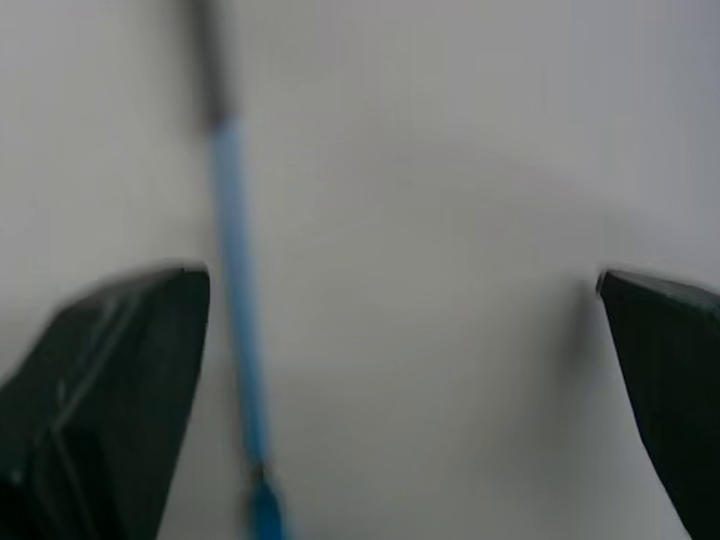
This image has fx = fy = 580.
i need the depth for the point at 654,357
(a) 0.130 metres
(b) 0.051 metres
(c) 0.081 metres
c

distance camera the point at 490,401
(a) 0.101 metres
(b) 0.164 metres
a

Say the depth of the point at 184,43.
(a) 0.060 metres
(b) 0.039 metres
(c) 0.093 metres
c

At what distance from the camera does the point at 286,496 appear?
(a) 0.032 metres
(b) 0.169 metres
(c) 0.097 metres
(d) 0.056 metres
c

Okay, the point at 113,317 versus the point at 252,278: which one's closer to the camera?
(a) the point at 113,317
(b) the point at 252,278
a

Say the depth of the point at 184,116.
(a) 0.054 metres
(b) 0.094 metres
b

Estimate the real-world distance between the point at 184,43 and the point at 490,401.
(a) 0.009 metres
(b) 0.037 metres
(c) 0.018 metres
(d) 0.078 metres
d

